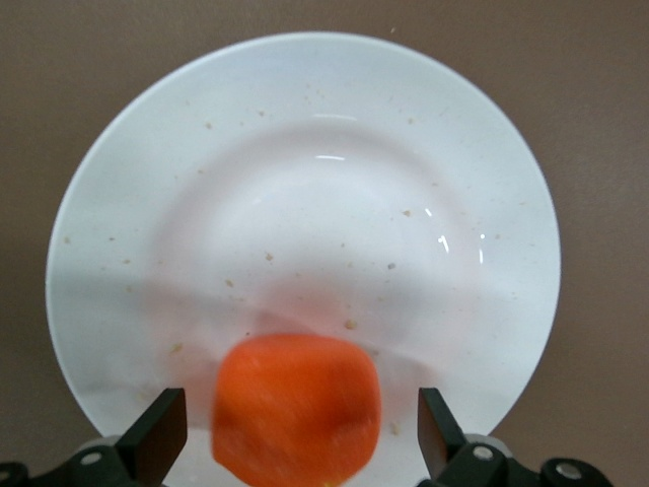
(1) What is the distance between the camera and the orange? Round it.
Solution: 15 centimetres
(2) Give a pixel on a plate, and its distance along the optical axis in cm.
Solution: [304, 203], 18 centimetres
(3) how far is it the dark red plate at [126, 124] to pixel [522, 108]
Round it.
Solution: No dark red plate in view, so I can't say.
